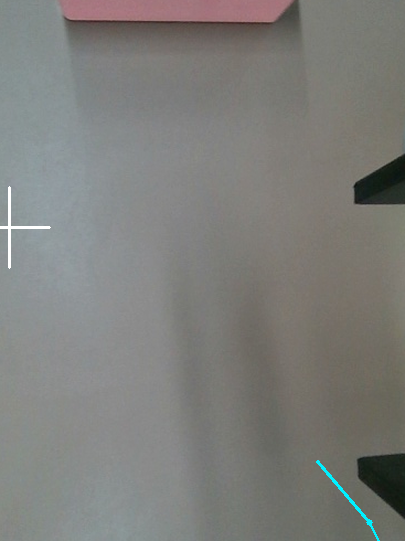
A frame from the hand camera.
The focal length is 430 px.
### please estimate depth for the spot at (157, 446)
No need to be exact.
0.59 m

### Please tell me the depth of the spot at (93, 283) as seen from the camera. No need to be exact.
0.58 m

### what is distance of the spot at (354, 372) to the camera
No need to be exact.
0.65 m

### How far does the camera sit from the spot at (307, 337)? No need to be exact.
0.64 m

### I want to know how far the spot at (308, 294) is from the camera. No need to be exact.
0.64 m

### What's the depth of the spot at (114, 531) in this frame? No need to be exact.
0.57 m

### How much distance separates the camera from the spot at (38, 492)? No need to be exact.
0.55 m

